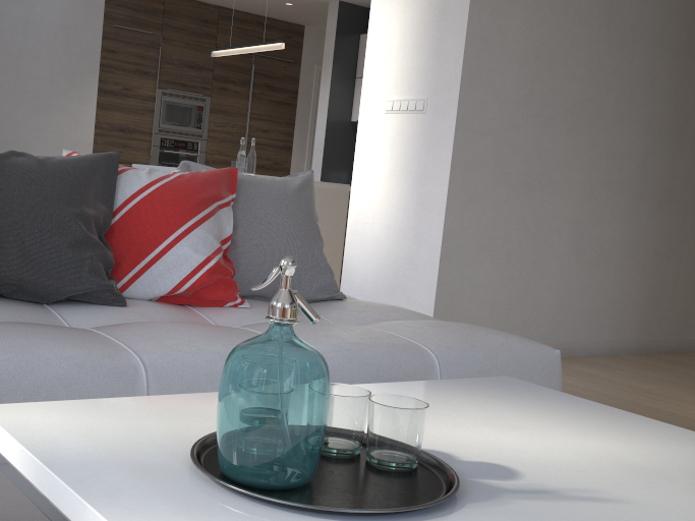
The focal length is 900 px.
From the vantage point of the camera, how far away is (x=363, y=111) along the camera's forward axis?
4971 millimetres

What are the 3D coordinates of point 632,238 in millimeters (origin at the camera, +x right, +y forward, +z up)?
(1675, 5434, 129)

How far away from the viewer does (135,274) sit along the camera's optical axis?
8.00ft

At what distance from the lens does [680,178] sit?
18.6 ft

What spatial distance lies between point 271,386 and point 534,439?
22.3 inches

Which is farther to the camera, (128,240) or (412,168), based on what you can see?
(412,168)

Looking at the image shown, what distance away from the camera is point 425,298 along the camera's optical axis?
14.9 feet

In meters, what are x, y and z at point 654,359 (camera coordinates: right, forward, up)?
(1.81, 5.44, -0.59)

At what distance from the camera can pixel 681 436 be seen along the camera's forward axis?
5.03ft

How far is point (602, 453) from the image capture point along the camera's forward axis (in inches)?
53.5

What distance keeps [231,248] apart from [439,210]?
1.96 meters

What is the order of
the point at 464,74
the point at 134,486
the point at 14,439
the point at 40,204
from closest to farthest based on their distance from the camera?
1. the point at 134,486
2. the point at 14,439
3. the point at 40,204
4. the point at 464,74

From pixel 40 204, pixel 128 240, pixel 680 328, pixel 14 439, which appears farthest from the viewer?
pixel 680 328

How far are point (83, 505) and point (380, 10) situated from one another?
431 cm

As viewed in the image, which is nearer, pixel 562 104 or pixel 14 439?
pixel 14 439

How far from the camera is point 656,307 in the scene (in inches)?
224

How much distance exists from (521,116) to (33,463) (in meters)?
4.00

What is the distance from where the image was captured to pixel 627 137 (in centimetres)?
528

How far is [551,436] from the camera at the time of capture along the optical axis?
56.2 inches

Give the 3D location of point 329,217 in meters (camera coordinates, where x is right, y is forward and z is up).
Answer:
(-0.13, 6.23, 0.30)

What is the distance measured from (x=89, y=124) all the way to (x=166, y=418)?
292 inches

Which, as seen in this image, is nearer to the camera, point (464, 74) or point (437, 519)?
point (437, 519)

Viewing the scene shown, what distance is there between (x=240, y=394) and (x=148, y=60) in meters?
7.97
